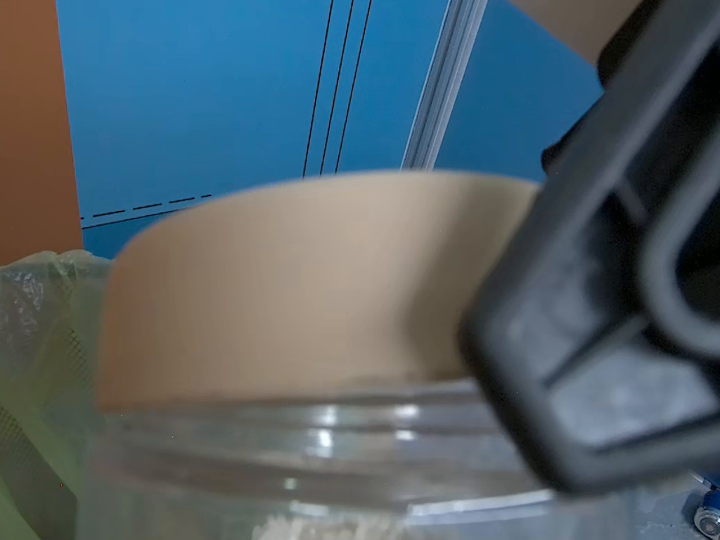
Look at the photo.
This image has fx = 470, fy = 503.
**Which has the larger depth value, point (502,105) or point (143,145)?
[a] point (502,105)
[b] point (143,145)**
a

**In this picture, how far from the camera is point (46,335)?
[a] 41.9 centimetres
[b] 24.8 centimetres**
b

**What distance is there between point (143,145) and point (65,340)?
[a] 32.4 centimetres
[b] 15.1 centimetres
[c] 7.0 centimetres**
a

